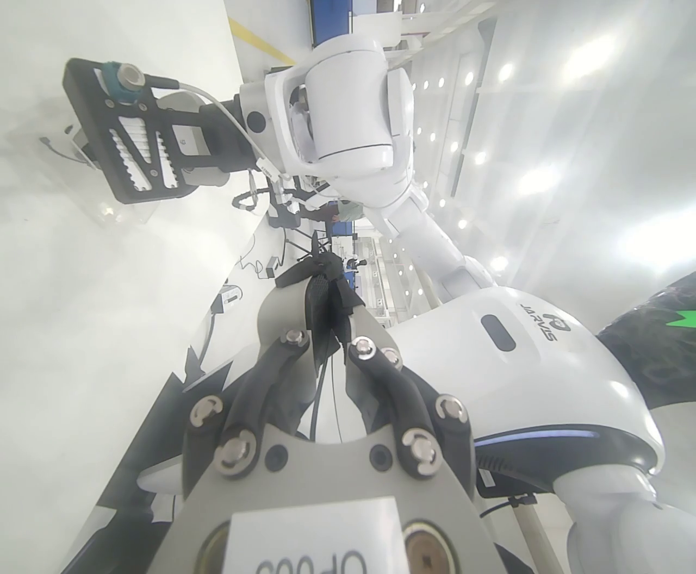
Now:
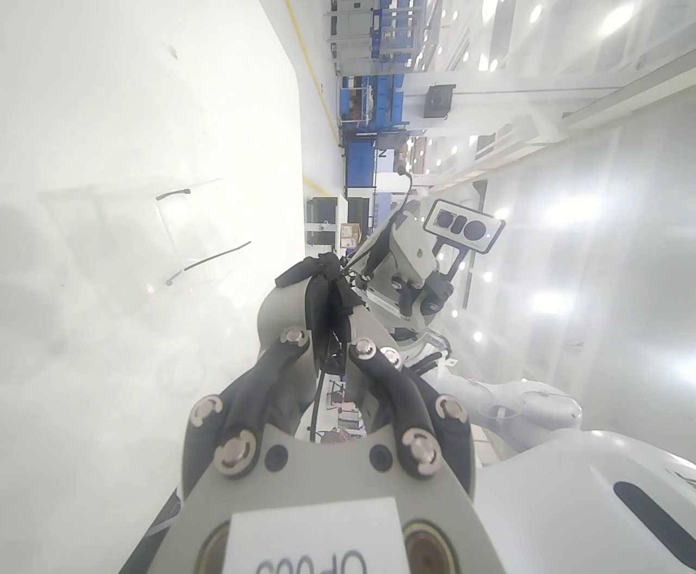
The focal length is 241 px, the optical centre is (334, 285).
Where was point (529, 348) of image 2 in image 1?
[508, 230]
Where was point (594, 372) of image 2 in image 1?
[561, 246]
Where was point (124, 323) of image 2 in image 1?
[96, 243]
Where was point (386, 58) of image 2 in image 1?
out of view
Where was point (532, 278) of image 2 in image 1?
[525, 155]
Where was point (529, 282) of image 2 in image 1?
[521, 160]
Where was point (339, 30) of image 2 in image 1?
out of view
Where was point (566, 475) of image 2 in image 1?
[458, 315]
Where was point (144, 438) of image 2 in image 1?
[150, 321]
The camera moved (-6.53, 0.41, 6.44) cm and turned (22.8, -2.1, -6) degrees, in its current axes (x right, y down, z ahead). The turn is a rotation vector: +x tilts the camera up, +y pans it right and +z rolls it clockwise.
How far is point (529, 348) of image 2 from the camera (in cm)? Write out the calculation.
Match in image 1: (508, 230)
Lens distortion: small
Without the rotation = (508, 230) rotated by (-22.8, 2.1, 6) degrees = (522, 347)
Shift in x = 522 - 529 = -7 px, too small to triangulate
Depth ~ 450.6 cm
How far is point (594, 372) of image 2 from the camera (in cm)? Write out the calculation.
Match in image 1: (561, 246)
Lens distortion: small
Without the rotation = (561, 246) rotated by (-22.8, 2.1, 6) degrees = (585, 370)
Shift in x = 585 - 594 = -9 px, too small to triangulate
Depth ~ 362.8 cm
